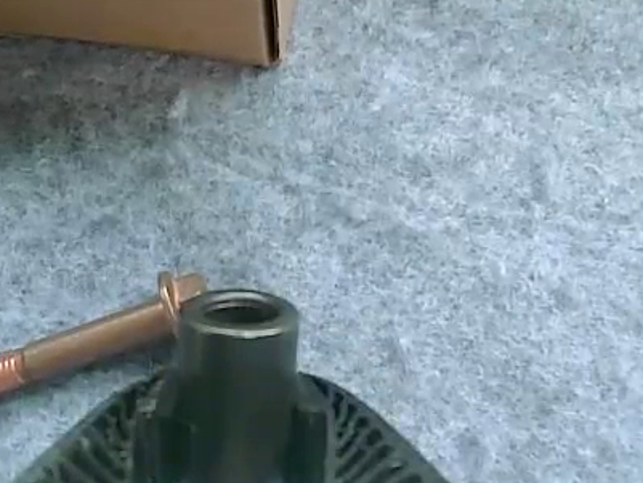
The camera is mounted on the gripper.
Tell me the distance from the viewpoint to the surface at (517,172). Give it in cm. Depth: 19.5 centimeters.
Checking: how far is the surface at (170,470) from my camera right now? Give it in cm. Around 11.4 centimeters.
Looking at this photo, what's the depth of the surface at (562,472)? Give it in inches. Around 6.9 inches.
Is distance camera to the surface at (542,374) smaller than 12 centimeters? no
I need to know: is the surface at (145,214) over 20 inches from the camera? no
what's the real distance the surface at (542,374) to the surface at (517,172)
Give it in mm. Roughly 53 millimeters in a straight line.
